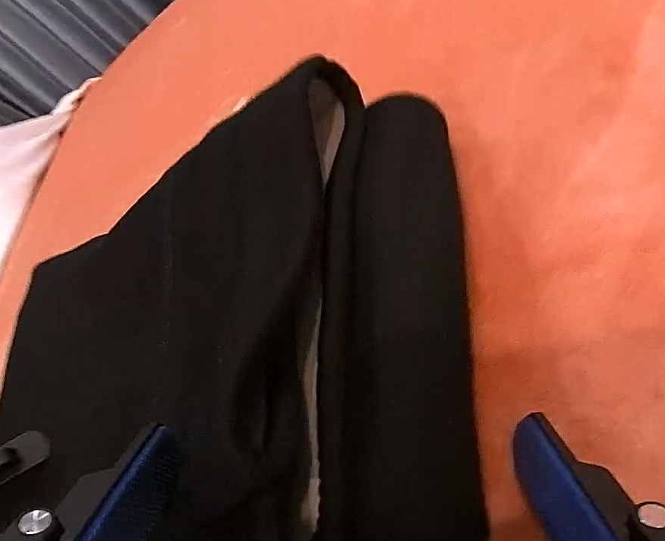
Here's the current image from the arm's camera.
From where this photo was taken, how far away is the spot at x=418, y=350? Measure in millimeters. ~126 millimeters.
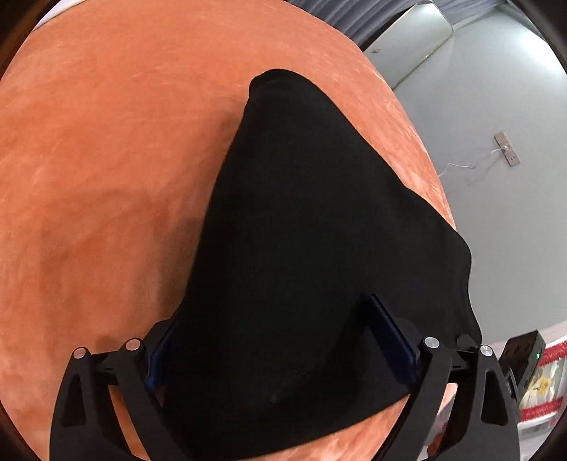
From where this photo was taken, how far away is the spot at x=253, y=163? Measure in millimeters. ~107 millimeters.
